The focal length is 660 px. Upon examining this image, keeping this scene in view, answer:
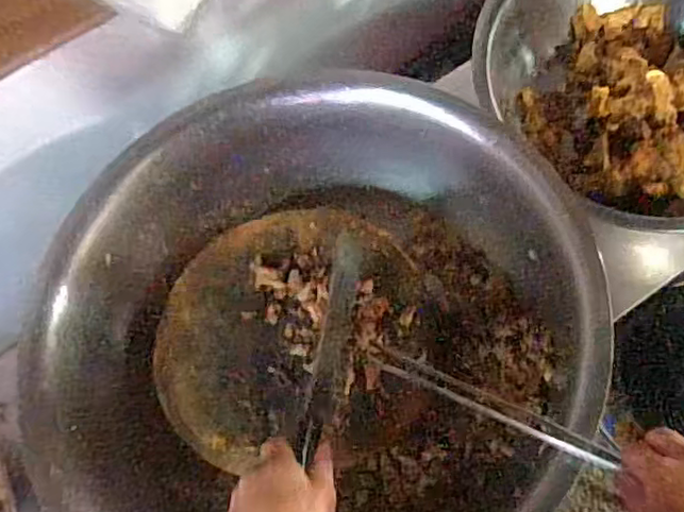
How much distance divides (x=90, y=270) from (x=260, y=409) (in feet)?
0.724

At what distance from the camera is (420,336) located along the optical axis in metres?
0.687

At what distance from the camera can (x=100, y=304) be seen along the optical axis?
0.738 meters

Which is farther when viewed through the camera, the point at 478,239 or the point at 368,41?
the point at 368,41

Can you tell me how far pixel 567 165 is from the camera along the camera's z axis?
0.796 m

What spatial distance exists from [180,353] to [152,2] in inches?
16.21

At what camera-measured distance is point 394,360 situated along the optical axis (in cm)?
68.3

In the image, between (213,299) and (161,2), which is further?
(213,299)

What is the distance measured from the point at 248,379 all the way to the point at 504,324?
28.3cm

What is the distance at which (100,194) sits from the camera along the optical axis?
2.398 ft

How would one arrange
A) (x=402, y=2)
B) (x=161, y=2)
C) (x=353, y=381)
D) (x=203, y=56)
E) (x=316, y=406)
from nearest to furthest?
(x=161, y=2)
(x=316, y=406)
(x=353, y=381)
(x=203, y=56)
(x=402, y=2)

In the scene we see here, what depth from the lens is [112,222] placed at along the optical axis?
74.0 cm

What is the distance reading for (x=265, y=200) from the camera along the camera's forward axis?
82.0 centimetres

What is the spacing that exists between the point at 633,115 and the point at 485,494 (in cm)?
45.4

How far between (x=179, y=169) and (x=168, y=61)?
0.516ft

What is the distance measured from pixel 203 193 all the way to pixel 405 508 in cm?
41.4

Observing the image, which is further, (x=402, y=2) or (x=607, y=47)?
(x=402, y=2)

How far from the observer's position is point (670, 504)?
41.3 cm

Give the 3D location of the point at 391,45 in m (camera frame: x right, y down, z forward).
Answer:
(0.079, -0.307, 0.982)

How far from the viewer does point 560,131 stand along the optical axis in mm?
830

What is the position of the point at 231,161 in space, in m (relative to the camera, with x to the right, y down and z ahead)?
(-0.117, -0.104, 0.787)

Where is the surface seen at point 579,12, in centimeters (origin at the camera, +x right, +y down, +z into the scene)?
(31.6, -32.5, 84.9)

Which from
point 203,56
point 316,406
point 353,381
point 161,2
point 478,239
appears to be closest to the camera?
point 161,2
